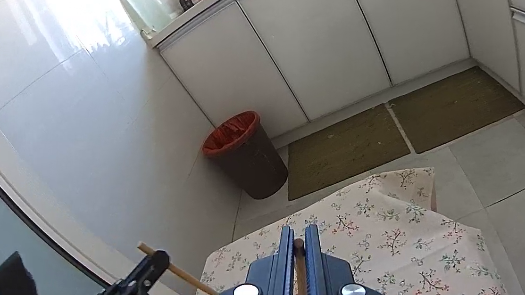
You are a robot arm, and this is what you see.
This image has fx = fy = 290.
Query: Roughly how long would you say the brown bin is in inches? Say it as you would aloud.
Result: Fifteen inches
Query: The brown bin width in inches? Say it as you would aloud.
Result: Nine inches
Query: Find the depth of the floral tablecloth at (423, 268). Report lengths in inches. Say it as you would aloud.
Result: Seventeen inches
